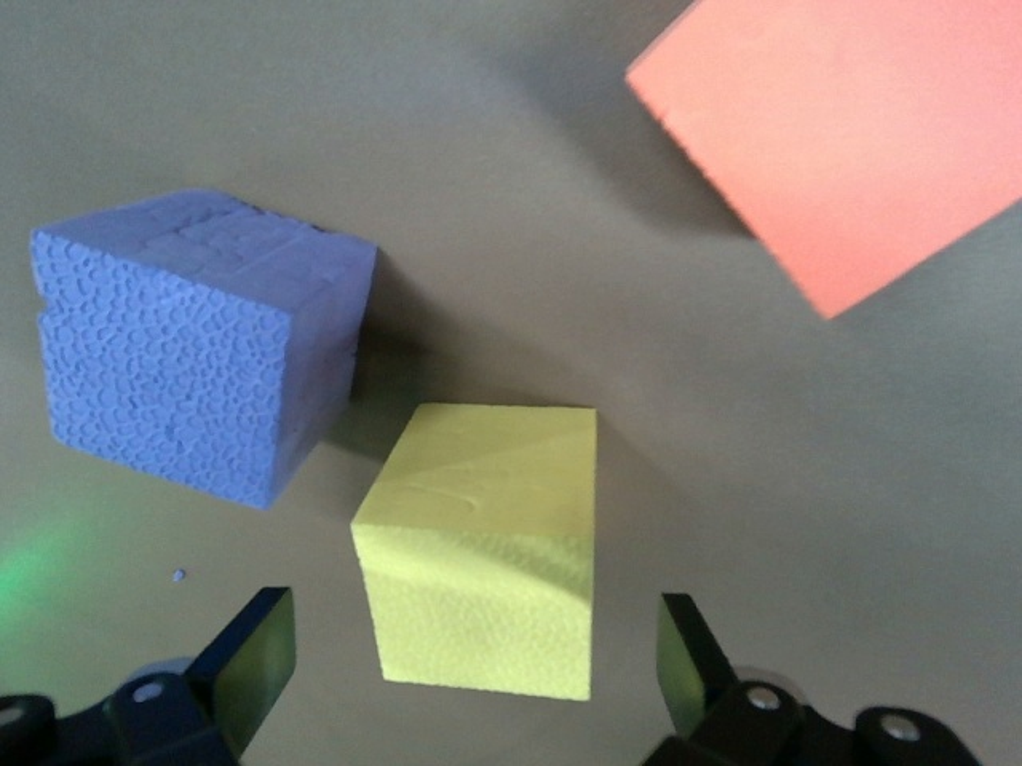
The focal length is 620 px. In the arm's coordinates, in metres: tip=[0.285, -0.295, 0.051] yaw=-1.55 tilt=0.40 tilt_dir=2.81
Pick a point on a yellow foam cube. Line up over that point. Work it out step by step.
Yellow foam cube: at (484, 549)
Going straight down, the gripper lands at: (477, 623)
Error right in the picture ≈ 0.004 m
Error up in the picture ≈ 0.027 m
Picture right, in the arm's axes = (cos(yaw), sin(yaw)) = (cos(-1.55), sin(-1.55)) = (0.021, -1.000)
Picture up, in the arm's axes = (-sin(yaw), cos(yaw)) = (1.000, 0.021)
Move = error right * picture right + error up * picture up = 0.004 * (0.021, -1.000) + 0.027 * (1.000, 0.021) = (0.027, -0.003) m
New position = tip + move = (0.285, -0.295) + (0.027, -0.003) = (0.312, -0.298) m
Distance to move = sqrt(0.027^2 + (-0.003)^2) = 0.027 m
Lined up already (within 0.02 m)? 0.027 >= 0.02, so no
